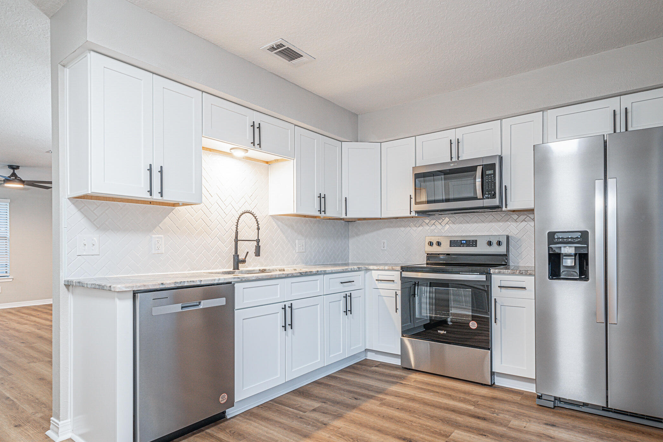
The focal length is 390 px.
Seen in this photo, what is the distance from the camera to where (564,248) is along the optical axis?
269 centimetres

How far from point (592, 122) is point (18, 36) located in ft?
14.1

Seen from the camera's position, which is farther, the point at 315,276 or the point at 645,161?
the point at 315,276

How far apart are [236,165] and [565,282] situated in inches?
107

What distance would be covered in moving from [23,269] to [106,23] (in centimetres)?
785

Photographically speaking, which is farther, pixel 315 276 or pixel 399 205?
pixel 399 205

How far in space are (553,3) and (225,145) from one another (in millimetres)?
2377

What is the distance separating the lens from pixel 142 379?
2016 mm

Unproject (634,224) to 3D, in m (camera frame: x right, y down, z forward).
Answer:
(1.91, 0.03, 2.48)

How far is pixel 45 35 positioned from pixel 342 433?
3.40 meters

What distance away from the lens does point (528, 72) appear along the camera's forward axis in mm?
3342

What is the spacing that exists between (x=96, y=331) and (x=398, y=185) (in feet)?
9.56

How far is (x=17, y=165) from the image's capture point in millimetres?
6926

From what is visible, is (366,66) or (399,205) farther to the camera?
(399,205)

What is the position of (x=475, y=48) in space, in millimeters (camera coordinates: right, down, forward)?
(1058, -1258, 2954)

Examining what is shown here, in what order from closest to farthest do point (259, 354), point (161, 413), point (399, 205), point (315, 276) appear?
point (161, 413) → point (259, 354) → point (315, 276) → point (399, 205)

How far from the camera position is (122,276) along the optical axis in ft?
8.23

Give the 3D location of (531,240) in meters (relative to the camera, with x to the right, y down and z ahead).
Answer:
(1.76, 0.18, 3.45)

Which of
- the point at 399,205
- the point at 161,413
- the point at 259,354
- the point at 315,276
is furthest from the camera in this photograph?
the point at 399,205

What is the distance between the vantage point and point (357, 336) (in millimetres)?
3682

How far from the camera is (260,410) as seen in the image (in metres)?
2.68

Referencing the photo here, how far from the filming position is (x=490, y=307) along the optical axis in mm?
3113

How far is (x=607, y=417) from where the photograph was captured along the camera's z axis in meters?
2.53
